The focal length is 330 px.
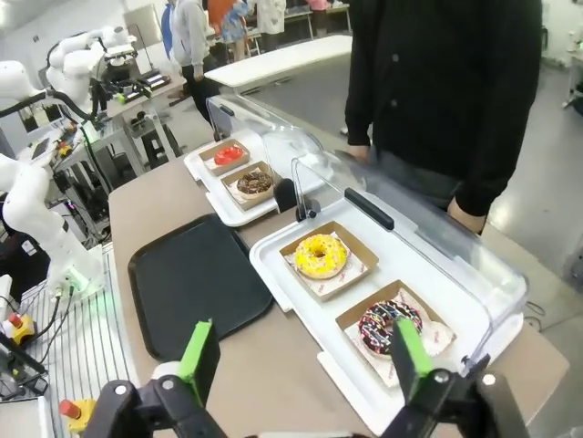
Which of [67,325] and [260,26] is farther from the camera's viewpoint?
[260,26]

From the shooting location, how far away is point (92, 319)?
2.582 ft

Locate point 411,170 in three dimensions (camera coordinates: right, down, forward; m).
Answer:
(0.281, -0.131, 0.735)

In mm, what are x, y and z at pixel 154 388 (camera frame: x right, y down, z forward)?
(-45, 53, 93)

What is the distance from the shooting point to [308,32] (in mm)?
4506

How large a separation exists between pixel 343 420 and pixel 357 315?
16.6 centimetres

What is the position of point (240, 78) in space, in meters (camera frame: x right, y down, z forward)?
(-0.283, -0.812, 1.687)

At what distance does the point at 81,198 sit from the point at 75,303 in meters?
1.536

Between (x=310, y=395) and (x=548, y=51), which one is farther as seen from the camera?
(x=548, y=51)

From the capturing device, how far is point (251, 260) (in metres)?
0.624

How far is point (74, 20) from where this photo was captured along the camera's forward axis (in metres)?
3.232

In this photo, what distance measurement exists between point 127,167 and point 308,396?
2.551 metres

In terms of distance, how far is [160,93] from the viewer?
1922 mm

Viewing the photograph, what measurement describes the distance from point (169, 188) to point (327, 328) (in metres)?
0.673

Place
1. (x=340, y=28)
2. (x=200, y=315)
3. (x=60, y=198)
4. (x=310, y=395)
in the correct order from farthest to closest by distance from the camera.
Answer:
(x=340, y=28) > (x=60, y=198) > (x=200, y=315) > (x=310, y=395)

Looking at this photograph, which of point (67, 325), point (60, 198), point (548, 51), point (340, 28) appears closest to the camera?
point (67, 325)

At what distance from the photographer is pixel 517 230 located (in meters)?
1.629

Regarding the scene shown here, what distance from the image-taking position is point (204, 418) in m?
0.081

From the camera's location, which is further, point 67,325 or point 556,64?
point 556,64

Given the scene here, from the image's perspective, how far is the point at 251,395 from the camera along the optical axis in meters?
0.447

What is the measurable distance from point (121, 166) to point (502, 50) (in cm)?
271.1

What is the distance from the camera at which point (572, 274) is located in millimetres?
1292

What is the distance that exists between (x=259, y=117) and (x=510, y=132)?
0.540 metres
